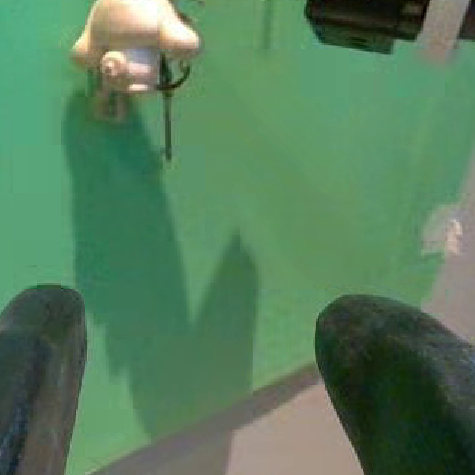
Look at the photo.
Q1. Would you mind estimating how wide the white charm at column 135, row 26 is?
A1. Roughly 3.7 cm.

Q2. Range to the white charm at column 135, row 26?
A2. Roughly 21.0 cm.

